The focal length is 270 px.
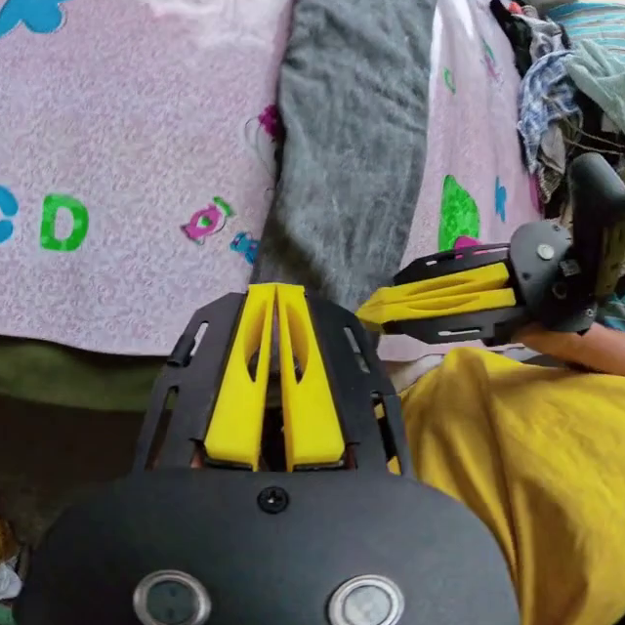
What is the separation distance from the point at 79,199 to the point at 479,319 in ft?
0.828

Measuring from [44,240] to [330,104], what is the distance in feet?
0.822

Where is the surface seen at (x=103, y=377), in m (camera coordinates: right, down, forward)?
(-0.153, 0.052, 0.161)

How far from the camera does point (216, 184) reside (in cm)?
17.3

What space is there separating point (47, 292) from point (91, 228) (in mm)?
55

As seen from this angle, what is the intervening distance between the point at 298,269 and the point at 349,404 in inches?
6.22

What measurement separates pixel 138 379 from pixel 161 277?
82 millimetres

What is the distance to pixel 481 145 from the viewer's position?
0.348m

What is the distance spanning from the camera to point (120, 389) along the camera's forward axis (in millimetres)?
171

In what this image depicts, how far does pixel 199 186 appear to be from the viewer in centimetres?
16.6

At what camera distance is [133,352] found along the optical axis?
0.521 feet

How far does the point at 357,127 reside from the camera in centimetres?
21.7

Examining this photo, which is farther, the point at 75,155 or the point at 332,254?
the point at 332,254

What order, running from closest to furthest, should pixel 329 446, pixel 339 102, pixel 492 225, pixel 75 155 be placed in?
pixel 329 446
pixel 75 155
pixel 339 102
pixel 492 225

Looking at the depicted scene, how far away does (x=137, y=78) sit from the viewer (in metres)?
0.120

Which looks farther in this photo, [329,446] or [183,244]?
[183,244]

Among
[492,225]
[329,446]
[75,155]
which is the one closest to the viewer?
[329,446]

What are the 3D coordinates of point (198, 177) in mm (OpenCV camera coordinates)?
(-77, -95, 164)

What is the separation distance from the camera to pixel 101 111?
115 millimetres

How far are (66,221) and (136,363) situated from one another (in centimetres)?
11.3

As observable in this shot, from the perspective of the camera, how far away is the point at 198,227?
173mm

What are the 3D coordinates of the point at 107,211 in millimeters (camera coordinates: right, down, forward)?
(-130, -65, 135)

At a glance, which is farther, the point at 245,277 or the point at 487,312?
the point at 245,277
